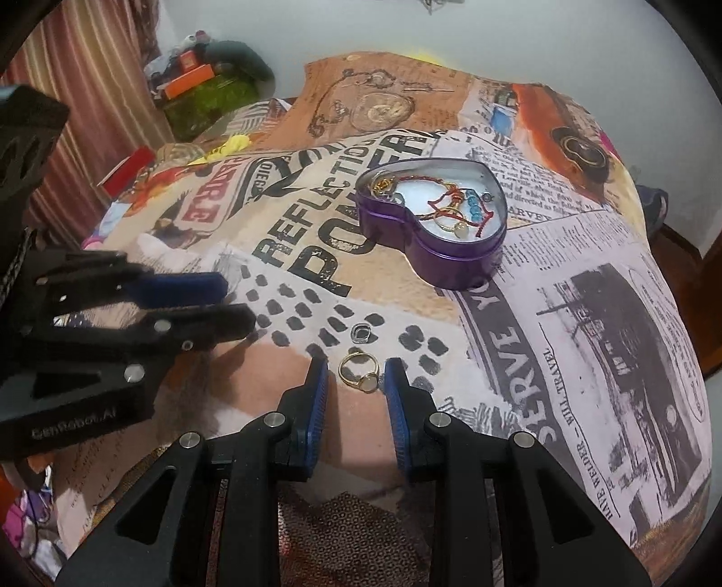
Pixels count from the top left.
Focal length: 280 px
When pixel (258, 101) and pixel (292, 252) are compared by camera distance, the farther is pixel (258, 101).
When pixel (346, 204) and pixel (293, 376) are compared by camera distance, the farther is pixel (346, 204).
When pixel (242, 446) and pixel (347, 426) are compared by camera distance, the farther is pixel (347, 426).
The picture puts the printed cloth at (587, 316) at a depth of 5 inches.
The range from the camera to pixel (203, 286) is 5 inches.
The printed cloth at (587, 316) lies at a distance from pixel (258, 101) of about 76 inches.
